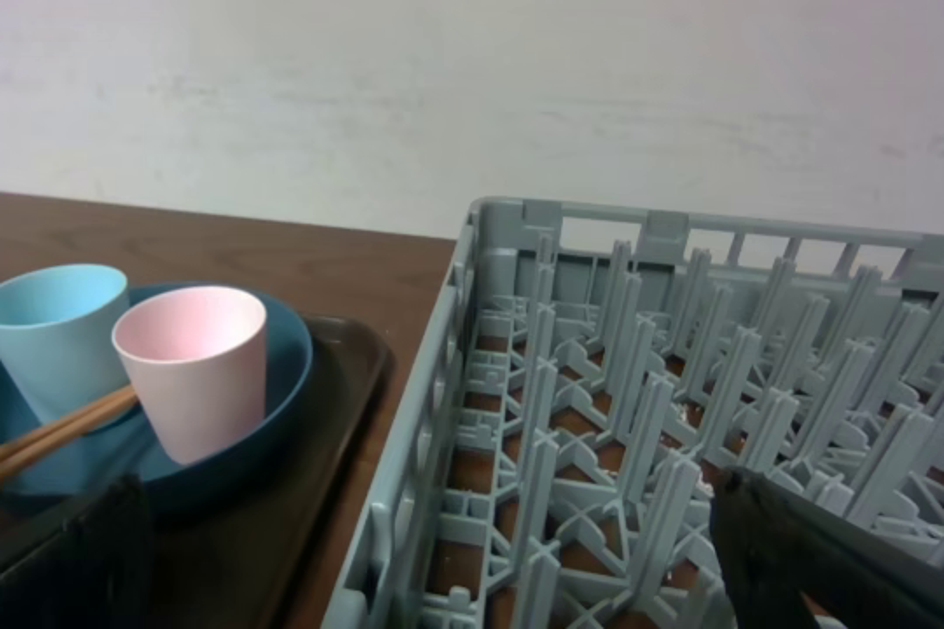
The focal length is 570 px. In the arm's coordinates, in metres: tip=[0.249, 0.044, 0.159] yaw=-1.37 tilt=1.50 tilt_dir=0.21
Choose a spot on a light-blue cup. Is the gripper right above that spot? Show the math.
Light-blue cup: at (44, 348)
Spot straight below the gripper: below the image
Error right in the image ≈ -0.196 m
Error up in the image ≈ 0.178 m
Image right, in the arm's axes = (cos(yaw), sin(yaw)) = (cos(-1.37), sin(-1.37)) = (0.199, -0.980)
Image up, in the arm's axes = (-sin(yaw), cos(yaw)) = (0.980, 0.199)
Move = error right × image right + error up × image up = -0.196 × (0.199, -0.980) + 0.178 × (0.980, 0.199) = (0.135, 0.228) m
Goal = tip + move = (0.249, 0.044) + (0.135, 0.228) = (0.384, 0.272) m
Length of the move = √(0.135² + 0.228²) = 0.265 m
Lined up (within 0.02 m)? 0.265 ≥ 0.02, so no
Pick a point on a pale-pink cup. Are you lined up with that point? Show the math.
Pale-pink cup: at (187, 334)
Spot straight below the gripper: below the image
Error right in the image ≈ -0.134 m
Error up in the image ≈ 0.210 m
Image right, in the arm's axes = (cos(yaw), sin(yaw)) = (cos(-1.37), sin(-1.37)) = (0.199, -0.980)
Image up, in the arm's axes = (-sin(yaw), cos(yaw)) = (0.980, 0.199)
Move = error right × image right + error up × image up = -0.134 × (0.199, -0.980) + 0.210 × (0.980, 0.199) = (0.179, 0.173) m
Goal = tip + move = (0.249, 0.044) + (0.179, 0.173) = (0.428, 0.217) m
Length of the move = √(0.179² + 0.173²) = 0.249 m
Lined up (within 0.02 m)? 0.249 ≥ 0.02, so no
